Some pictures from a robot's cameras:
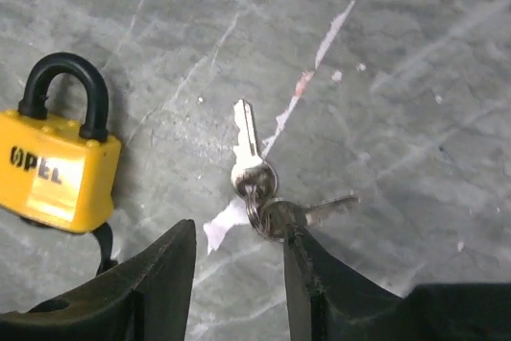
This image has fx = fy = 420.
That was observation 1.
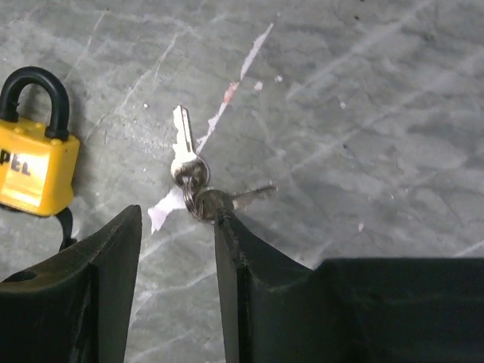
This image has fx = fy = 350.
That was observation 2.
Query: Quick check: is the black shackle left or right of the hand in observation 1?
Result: Left.
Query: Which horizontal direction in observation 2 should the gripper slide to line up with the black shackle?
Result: Left.
